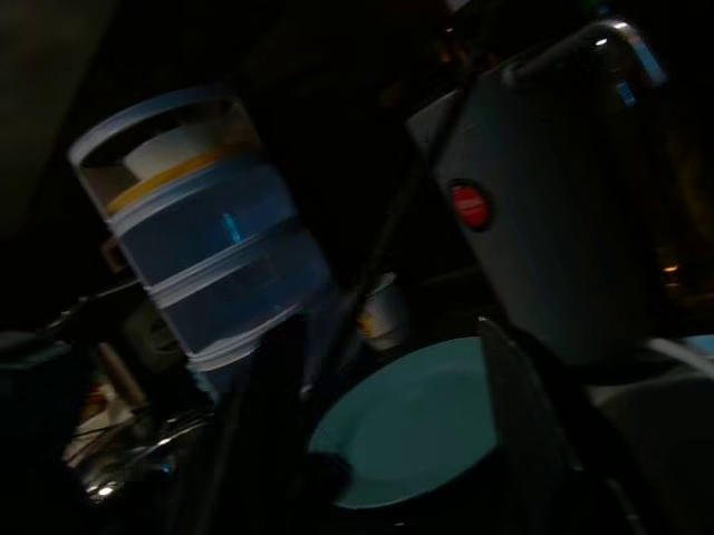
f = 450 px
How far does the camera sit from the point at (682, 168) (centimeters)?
The camera is 34.5 centimeters from the point at (682, 168).
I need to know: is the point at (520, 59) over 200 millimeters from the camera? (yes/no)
yes
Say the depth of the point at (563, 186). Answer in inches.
Around 13.1 inches.
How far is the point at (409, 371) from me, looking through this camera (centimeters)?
49.0 centimeters, roughly.
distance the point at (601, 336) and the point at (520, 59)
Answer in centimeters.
Looks like 22.4 centimeters.
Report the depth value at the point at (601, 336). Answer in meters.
0.360 meters, roughly.
